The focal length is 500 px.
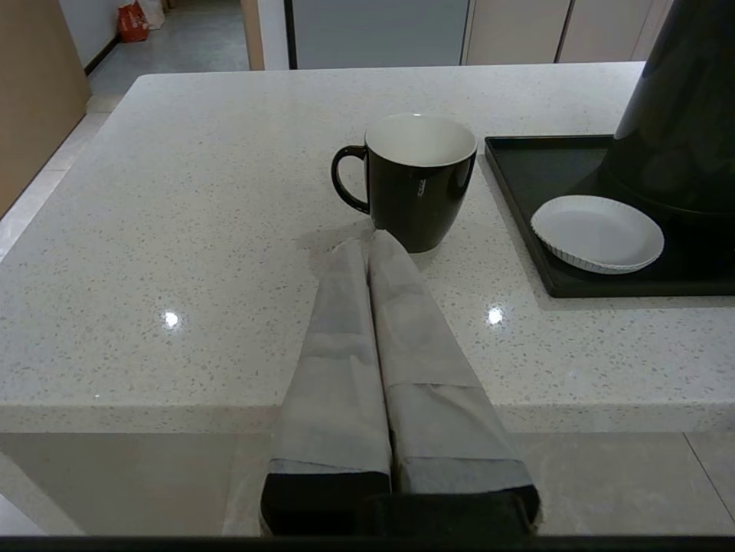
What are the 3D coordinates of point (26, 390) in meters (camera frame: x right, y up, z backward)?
(-0.251, -0.084, -0.344)

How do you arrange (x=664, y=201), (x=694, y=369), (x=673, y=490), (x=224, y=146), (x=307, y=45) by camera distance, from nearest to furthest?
1. (x=694, y=369)
2. (x=664, y=201)
3. (x=224, y=146)
4. (x=673, y=490)
5. (x=307, y=45)

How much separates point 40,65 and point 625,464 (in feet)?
9.537

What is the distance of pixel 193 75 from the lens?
78.1 centimetres

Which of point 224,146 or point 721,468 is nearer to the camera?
point 224,146

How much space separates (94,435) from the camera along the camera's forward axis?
37.4 centimetres

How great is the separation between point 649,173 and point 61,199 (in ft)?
1.958

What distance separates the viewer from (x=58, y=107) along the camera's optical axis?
249.7 cm

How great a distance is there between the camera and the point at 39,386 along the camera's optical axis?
1.137 ft

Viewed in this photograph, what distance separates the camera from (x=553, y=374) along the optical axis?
1.215ft

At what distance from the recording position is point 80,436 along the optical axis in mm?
376

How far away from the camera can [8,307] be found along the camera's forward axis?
0.399 m

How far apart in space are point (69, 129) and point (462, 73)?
2583 mm

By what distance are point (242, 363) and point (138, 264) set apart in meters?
0.156

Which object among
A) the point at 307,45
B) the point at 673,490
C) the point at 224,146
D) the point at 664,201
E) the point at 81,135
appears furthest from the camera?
the point at 81,135

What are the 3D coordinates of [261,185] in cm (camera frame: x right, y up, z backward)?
(-11.6, 9.9, -54.3)

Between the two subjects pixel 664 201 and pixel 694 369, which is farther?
pixel 664 201

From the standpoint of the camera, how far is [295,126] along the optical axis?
25.57 inches

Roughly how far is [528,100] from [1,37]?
2.357 m

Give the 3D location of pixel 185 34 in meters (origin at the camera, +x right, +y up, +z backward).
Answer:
(-1.449, 1.935, -3.889)

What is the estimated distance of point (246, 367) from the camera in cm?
36.3

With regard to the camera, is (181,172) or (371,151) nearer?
(371,151)

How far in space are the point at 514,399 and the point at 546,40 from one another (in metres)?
1.954
